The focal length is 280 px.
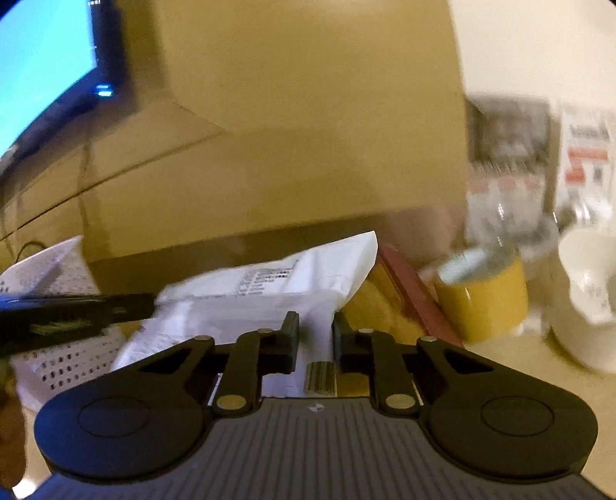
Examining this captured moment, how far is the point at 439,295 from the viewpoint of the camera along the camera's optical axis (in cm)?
24.8

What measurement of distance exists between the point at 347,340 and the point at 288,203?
238 mm

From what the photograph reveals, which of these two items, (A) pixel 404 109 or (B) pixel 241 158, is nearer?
(A) pixel 404 109

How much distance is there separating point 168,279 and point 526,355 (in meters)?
0.465

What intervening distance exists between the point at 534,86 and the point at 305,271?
37.6cm

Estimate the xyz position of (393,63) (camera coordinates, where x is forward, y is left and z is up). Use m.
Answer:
(0.231, -0.075, 0.182)

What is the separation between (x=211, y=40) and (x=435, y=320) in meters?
0.341

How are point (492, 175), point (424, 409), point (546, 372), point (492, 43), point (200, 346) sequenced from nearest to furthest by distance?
1. point (424, 409)
2. point (200, 346)
3. point (546, 372)
4. point (492, 43)
5. point (492, 175)

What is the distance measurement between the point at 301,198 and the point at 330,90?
12.1cm

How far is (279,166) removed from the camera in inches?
11.67

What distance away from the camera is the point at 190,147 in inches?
11.30

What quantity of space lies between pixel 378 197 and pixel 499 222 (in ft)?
0.630

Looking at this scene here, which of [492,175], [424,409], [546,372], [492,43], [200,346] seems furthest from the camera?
[492,175]

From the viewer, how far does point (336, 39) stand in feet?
0.727

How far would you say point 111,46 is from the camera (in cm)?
18.9

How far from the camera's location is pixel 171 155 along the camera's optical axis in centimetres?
29.2

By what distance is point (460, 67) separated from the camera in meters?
0.223

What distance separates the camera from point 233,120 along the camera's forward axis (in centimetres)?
27.0

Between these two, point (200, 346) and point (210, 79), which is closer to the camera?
point (200, 346)

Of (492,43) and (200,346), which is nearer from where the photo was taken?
(200,346)

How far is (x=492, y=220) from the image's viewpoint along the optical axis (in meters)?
0.342

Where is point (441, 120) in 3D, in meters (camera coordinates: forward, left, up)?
(0.258, -0.131, 0.134)

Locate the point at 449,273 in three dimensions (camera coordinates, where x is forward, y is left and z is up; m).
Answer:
(0.266, -0.134, -0.023)
